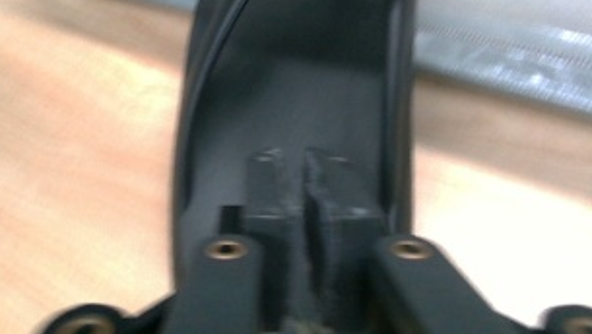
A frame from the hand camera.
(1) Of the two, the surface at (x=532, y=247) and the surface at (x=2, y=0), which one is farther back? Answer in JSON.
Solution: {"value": "surface at (x=2, y=0)"}
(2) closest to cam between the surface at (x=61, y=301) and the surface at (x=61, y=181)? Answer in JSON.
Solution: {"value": "surface at (x=61, y=301)"}
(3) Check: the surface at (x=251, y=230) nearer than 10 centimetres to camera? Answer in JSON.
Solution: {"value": true}
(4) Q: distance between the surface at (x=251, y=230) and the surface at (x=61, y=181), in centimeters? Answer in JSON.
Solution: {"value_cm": 17.9}
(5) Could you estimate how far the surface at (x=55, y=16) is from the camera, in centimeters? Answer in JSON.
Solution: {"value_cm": 27.8}
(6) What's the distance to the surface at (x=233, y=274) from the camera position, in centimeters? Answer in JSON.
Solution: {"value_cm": 6.4}
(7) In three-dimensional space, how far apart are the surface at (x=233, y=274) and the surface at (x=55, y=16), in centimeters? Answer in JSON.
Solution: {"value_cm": 29.3}
